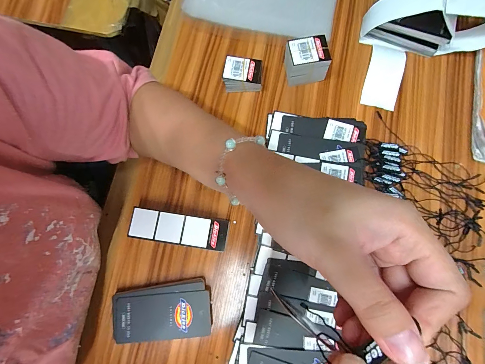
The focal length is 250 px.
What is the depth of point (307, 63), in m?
0.327
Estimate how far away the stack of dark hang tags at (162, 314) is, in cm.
29.8
